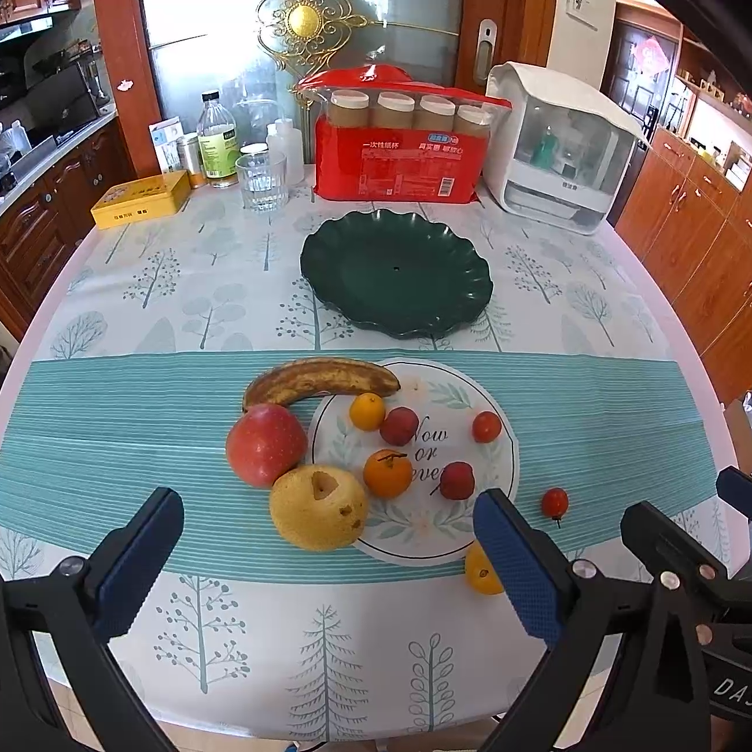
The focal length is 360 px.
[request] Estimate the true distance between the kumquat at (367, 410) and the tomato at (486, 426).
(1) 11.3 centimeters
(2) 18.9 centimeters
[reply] (1)
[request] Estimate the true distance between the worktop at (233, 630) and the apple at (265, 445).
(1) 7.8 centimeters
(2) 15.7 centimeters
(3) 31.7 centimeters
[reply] (2)
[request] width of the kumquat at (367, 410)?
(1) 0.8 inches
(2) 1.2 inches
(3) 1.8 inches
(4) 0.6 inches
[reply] (2)
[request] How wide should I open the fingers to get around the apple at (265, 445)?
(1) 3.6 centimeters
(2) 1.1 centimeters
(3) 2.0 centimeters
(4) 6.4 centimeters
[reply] (4)
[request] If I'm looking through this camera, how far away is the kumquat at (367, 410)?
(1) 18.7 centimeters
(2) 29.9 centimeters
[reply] (2)
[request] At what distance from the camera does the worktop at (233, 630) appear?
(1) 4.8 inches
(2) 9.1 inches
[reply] (2)
